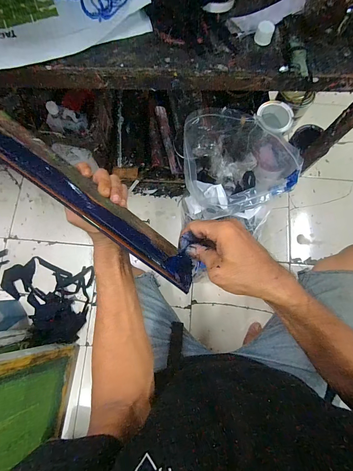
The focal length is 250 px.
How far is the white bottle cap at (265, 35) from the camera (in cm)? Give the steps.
Edge pixels: (269, 20), (260, 46)
Physical size ~ 4.2 cm
Apparent size = sqrt((269 - 260)**2 + (46 - 20)**2) = 28 px
Depth = focal length * physical size / apparent size = 250 * 4.2 / 28 = 37.5 cm
